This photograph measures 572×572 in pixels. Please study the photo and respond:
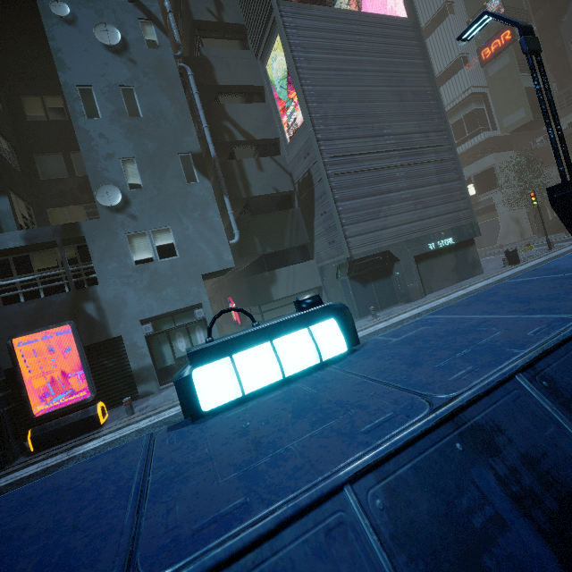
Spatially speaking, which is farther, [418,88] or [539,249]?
[539,249]

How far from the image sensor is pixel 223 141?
14.6 meters

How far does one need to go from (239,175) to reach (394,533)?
15.5 meters

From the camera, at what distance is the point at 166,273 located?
11.6 meters

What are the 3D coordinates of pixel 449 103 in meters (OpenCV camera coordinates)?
(19.44, -21.79, 34.09)

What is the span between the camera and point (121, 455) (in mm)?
1564

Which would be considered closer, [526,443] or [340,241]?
[526,443]

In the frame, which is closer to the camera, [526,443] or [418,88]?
[526,443]

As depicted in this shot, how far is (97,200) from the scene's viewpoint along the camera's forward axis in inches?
426

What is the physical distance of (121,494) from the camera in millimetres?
1187

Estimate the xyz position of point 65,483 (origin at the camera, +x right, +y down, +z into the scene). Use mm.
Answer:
(-1097, 986, 1424)

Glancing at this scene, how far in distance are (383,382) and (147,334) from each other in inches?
445

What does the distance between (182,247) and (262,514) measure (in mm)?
12047

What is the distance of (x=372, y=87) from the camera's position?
14727 millimetres

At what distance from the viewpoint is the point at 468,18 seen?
107ft

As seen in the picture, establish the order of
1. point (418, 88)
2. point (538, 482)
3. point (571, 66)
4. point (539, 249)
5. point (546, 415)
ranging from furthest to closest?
point (571, 66) → point (539, 249) → point (418, 88) → point (546, 415) → point (538, 482)

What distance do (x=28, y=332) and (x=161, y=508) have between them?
33.7 feet

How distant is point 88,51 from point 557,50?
62624 millimetres

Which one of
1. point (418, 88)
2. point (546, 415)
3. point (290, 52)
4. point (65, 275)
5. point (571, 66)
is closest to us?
point (546, 415)

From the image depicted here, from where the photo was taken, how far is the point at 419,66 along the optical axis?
16219 mm

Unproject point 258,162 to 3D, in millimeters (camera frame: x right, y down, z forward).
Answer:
(-1451, -6587, 15219)

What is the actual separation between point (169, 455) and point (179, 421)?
0.43m

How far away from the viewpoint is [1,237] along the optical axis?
32.0ft
